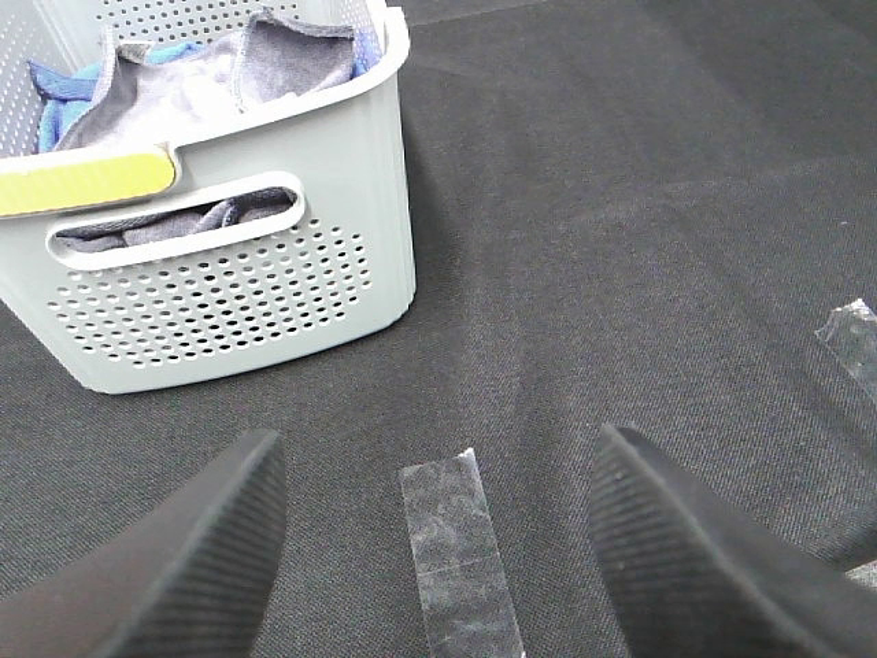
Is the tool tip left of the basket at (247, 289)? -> no
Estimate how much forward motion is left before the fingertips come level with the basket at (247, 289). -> 0.253 metres
